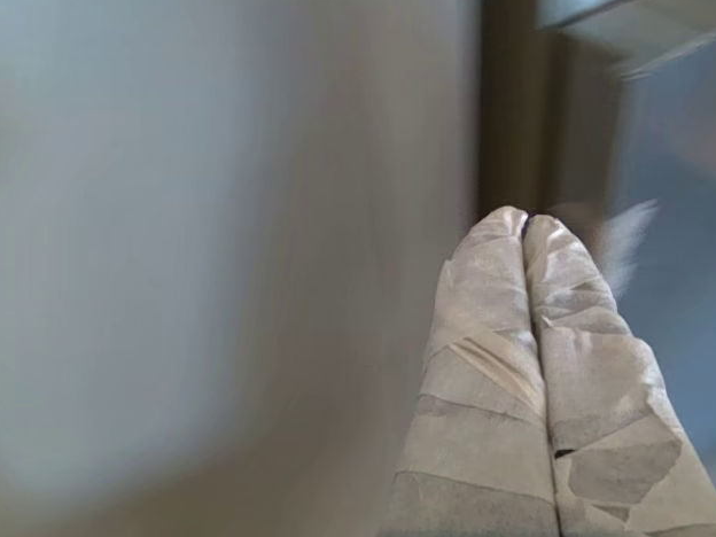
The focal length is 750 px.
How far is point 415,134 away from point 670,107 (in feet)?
0.472

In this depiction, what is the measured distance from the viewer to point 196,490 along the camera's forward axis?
0.475m

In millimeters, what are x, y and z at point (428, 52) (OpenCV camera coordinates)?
(36, -110, 383)

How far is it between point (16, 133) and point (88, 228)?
0.171ft

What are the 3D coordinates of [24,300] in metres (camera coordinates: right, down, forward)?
(-0.136, 0.013, 0.327)

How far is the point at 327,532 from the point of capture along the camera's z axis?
62.5 centimetres

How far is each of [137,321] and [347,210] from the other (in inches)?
4.80

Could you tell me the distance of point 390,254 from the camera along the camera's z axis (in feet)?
1.511

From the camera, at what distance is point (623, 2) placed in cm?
41.8

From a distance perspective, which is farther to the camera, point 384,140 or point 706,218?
point 706,218

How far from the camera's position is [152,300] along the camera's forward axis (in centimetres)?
36.8

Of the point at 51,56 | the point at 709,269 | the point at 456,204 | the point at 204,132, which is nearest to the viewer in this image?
the point at 51,56

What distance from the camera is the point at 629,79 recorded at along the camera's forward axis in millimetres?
369

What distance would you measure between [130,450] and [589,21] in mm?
342

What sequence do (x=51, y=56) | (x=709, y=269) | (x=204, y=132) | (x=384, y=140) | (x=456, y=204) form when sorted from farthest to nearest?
(x=709, y=269) > (x=456, y=204) > (x=384, y=140) > (x=204, y=132) > (x=51, y=56)

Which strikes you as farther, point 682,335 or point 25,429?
point 682,335

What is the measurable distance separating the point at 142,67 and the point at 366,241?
0.176 metres

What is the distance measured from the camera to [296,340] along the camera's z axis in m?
0.452

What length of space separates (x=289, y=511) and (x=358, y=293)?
19.7cm

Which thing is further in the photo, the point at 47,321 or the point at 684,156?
the point at 684,156

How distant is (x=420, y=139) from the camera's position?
0.418 m

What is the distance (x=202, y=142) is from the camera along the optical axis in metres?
0.335

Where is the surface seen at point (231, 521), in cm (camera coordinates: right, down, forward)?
(-8.5, 17.1, 51.9)
